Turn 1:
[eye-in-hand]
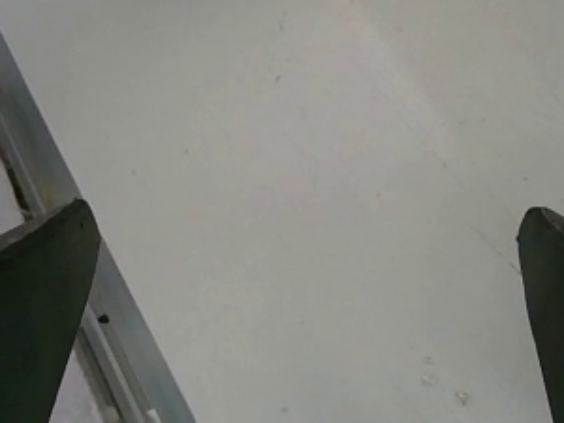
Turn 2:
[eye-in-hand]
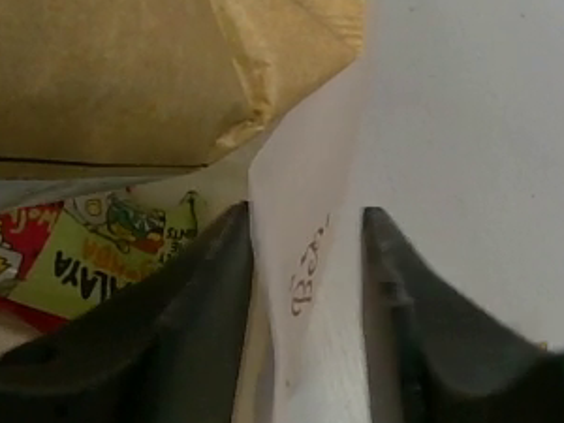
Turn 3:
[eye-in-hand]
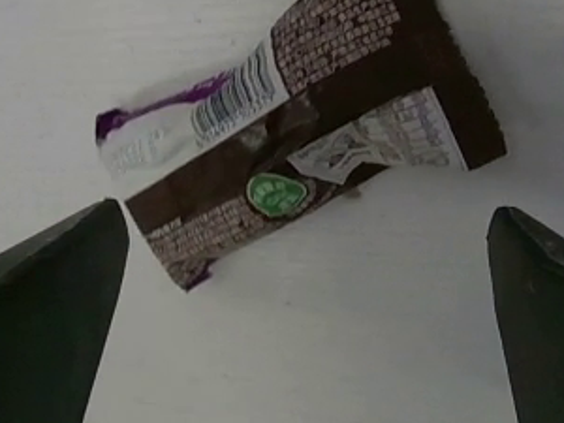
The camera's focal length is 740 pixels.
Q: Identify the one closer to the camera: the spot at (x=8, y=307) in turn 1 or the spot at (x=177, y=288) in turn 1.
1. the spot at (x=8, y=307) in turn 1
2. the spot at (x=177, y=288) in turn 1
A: 1
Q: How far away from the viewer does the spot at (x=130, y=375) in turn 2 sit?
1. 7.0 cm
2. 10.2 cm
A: 1
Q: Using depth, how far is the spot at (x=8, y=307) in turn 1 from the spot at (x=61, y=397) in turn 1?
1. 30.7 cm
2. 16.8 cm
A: 1
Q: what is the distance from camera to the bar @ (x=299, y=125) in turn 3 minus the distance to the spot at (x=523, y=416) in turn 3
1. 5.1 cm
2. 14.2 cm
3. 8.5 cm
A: 1
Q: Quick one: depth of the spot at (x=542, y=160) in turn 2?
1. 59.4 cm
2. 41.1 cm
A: 2
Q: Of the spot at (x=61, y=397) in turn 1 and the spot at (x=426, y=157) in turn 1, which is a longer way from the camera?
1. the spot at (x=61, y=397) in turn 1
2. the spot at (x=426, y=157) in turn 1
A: 1
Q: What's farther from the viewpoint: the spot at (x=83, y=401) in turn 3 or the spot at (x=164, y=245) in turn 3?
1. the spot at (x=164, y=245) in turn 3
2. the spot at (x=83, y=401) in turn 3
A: 1
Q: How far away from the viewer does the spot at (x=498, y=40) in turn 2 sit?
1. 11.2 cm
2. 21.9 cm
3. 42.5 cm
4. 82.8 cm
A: 3
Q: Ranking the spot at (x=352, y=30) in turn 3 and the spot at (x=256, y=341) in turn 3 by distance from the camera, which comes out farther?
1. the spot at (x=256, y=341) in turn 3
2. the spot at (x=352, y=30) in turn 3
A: 1
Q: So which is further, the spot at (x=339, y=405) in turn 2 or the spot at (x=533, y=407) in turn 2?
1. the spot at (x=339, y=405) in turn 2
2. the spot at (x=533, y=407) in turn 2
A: 1
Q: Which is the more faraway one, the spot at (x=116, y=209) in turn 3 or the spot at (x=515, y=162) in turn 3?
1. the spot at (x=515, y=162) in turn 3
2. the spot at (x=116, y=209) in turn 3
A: 1
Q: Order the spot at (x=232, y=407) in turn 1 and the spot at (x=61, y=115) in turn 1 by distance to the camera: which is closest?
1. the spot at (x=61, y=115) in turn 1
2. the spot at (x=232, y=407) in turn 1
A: 2
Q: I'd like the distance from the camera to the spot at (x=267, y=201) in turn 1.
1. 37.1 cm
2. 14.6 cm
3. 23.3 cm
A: 1
